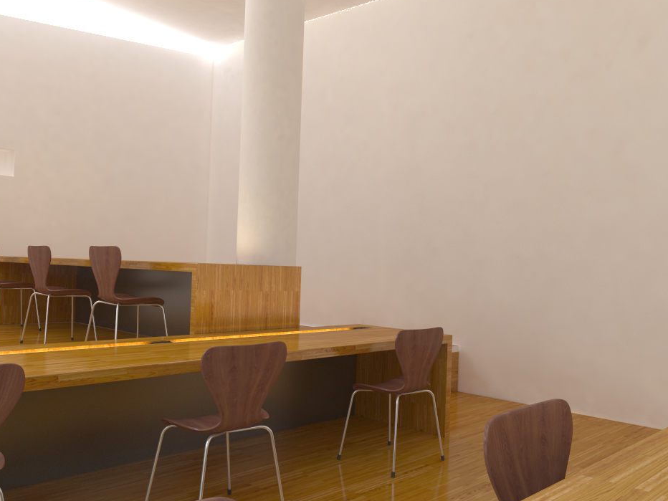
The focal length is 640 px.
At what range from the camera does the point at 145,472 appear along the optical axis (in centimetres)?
298

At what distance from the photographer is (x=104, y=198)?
22.6ft

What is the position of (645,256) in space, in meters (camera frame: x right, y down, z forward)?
(2.08, 0.04, 4.21)

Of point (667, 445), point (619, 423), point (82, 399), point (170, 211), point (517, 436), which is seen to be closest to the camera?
point (517, 436)

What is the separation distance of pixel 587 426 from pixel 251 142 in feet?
9.67

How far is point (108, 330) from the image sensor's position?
18.2 feet

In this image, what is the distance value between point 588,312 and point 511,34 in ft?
7.37

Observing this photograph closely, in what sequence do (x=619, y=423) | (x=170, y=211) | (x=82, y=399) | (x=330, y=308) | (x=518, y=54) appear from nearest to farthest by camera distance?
(x=82, y=399) < (x=619, y=423) < (x=518, y=54) < (x=330, y=308) < (x=170, y=211)

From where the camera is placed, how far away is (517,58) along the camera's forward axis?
4.94 m

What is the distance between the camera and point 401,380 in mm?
3429

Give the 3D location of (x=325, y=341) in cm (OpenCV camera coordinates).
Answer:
(-4, 47, 326)

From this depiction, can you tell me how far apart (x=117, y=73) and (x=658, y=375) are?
235 inches

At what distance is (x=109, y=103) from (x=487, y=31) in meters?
4.07

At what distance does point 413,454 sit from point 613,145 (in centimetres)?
258

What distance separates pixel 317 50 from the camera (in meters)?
6.55

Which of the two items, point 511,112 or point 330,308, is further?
point 330,308

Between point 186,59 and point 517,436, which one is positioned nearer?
point 517,436

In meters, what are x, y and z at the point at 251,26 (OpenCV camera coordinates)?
(-0.58, -1.57, 4.47)

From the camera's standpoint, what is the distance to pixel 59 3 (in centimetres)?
663

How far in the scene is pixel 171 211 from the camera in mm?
7457

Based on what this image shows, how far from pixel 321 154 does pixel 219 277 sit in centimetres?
316

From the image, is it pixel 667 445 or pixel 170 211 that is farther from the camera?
pixel 170 211

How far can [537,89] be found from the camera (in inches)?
190
